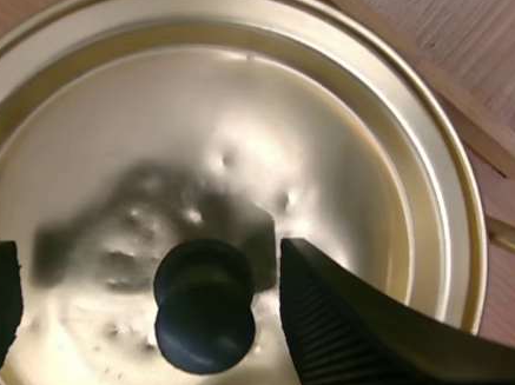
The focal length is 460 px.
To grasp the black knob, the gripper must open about 2 cm.
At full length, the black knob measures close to 3 cm.
